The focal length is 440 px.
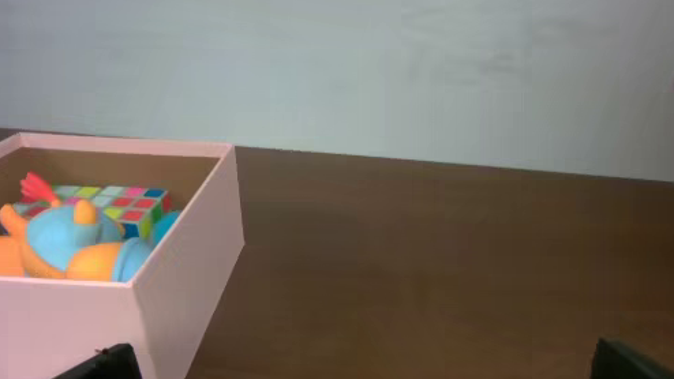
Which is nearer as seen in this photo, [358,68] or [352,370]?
[352,370]

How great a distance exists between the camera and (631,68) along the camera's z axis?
53.0 centimetres

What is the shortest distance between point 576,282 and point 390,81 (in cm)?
34.0

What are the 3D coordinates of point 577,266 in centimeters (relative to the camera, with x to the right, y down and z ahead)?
(22.6, 7.2, 40.3)

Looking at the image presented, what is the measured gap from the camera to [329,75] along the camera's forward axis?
59.9 cm

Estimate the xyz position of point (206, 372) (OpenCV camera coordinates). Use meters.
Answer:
(-0.085, 0.121, 0.289)

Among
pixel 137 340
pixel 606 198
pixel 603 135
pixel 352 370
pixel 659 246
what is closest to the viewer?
pixel 137 340

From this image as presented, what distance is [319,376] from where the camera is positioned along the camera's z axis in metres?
0.29

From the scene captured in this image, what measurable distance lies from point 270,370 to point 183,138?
0.46 m

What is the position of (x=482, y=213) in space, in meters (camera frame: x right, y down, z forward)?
(0.163, 0.027, 0.489)

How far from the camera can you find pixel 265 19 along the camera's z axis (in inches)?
22.76

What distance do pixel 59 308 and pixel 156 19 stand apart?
0.47 m

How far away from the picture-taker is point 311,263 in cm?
39.8

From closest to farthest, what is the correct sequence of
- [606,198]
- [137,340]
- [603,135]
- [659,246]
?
[137,340]
[659,246]
[606,198]
[603,135]

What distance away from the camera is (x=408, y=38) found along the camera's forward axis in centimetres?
56.5

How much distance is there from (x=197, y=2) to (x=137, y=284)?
46.3 cm

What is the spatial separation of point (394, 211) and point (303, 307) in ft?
0.58

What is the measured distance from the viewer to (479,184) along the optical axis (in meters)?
0.55

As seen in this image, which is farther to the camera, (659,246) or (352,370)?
(659,246)

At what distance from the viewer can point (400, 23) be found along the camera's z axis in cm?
55.9

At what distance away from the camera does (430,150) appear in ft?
2.05

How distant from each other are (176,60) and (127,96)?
0.10 metres

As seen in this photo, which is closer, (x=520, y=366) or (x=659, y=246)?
(x=520, y=366)
